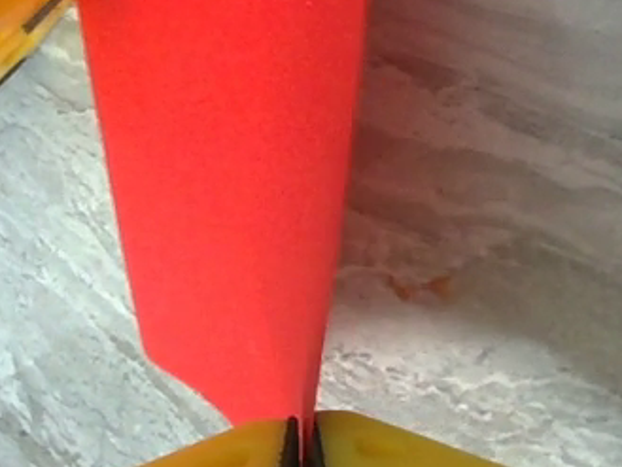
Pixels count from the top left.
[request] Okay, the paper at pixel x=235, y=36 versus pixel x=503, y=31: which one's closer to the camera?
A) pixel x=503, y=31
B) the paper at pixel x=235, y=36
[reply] A) pixel x=503, y=31
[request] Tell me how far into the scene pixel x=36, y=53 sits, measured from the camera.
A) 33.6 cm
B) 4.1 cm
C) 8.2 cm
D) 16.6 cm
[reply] D) 16.6 cm
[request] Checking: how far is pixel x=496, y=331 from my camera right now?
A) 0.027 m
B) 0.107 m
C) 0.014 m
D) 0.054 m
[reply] B) 0.107 m
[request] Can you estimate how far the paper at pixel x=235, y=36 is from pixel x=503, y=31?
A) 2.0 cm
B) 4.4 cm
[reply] B) 4.4 cm
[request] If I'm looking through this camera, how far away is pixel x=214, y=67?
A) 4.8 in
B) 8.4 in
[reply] A) 4.8 in
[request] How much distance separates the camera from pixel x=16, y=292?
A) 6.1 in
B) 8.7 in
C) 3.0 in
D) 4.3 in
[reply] B) 8.7 in
